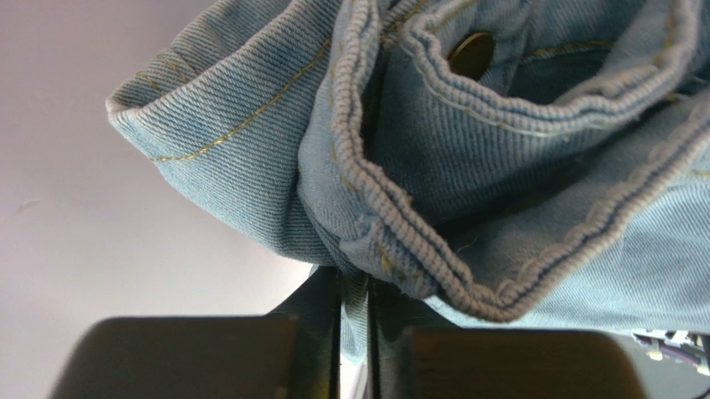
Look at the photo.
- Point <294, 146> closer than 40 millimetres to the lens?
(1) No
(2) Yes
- 1
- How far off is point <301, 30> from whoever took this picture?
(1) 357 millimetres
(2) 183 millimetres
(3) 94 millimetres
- 3
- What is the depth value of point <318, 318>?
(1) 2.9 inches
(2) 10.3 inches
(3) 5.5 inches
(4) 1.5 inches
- 1
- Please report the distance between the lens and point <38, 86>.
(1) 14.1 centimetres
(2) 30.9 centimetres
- 1
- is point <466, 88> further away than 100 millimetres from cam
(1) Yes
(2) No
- 2
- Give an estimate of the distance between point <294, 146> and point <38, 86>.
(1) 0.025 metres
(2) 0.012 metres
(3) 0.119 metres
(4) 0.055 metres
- 3
